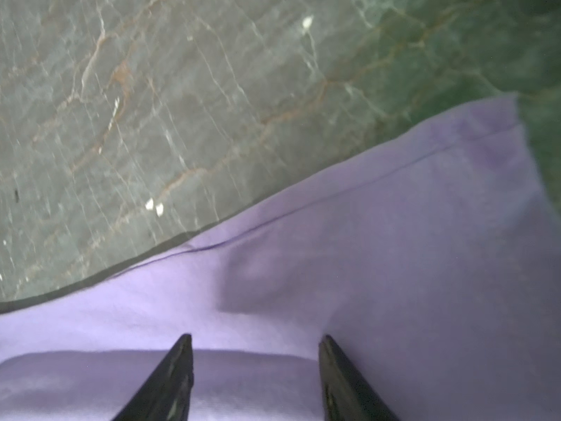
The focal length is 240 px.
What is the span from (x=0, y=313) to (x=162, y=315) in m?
0.165

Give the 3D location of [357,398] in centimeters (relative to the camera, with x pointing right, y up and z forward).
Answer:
(2.0, -4.7, 6.5)

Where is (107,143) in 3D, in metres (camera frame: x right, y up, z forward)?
(-0.103, 0.037, 0.130)

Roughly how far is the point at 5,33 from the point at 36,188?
4.54 inches

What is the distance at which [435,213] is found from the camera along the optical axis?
0.089 metres

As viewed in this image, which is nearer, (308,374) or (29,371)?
(308,374)

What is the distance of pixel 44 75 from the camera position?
0.145 m

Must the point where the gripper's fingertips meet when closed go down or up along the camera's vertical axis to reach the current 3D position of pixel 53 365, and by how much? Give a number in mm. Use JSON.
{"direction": "down", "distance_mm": 49}

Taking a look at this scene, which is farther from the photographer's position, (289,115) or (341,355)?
(289,115)

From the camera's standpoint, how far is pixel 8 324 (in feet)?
0.523

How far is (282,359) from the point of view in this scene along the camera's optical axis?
106mm

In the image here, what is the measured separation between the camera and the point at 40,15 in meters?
0.145

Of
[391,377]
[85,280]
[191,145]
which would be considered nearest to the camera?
[391,377]

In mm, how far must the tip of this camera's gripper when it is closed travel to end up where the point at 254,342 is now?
16

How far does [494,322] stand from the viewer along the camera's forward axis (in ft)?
0.281

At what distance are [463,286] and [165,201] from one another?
13.1cm

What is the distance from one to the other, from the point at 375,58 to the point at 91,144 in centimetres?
15.8

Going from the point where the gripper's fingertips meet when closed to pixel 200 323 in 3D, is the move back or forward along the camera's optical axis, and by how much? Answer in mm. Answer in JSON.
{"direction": "forward", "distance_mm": 21}

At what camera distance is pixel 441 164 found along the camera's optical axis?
8.8 cm

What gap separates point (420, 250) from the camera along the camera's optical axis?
91mm

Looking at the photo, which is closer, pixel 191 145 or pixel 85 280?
pixel 191 145

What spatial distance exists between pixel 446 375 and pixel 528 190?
0.208ft

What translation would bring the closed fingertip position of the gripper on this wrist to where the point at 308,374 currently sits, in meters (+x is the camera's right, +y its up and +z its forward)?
(0.022, -0.015, 0.008)

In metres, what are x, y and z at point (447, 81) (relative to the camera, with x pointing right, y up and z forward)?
(0.057, 0.042, 0.088)

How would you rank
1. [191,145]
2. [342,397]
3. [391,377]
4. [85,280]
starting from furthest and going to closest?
1. [85,280]
2. [191,145]
3. [391,377]
4. [342,397]

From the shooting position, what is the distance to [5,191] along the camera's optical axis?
6.28 inches

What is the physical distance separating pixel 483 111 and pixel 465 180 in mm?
22
